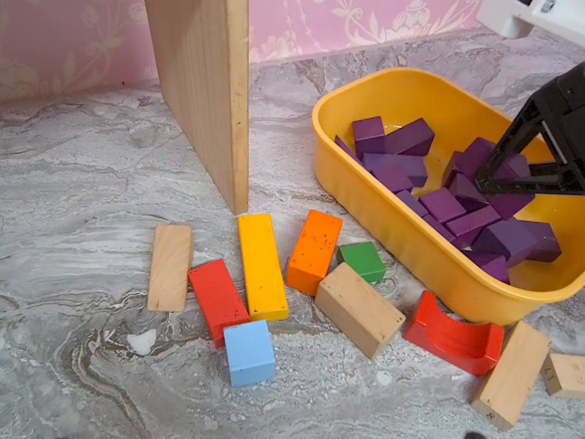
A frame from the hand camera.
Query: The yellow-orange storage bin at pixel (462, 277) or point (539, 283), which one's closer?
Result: yellow-orange storage bin at pixel (462, 277)
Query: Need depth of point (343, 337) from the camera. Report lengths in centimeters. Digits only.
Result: 29.6
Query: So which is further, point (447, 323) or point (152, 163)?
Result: point (152, 163)
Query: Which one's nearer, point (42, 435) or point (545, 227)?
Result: point (42, 435)
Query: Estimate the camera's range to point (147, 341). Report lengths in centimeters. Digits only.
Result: 27.9
